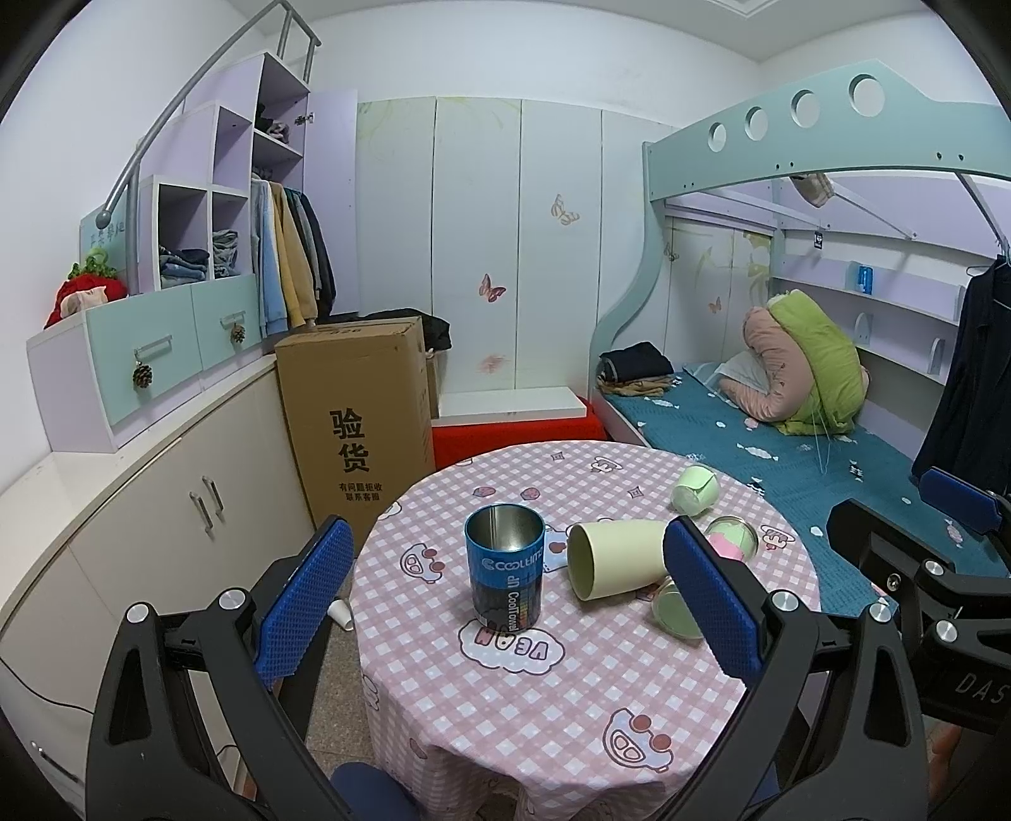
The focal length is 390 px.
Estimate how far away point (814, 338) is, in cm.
124.5
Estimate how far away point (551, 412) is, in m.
1.672
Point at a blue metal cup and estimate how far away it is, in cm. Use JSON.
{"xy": [503, 537], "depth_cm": 32.0}
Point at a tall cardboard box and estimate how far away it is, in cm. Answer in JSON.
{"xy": [356, 380], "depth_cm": 109.8}
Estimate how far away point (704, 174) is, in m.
1.141
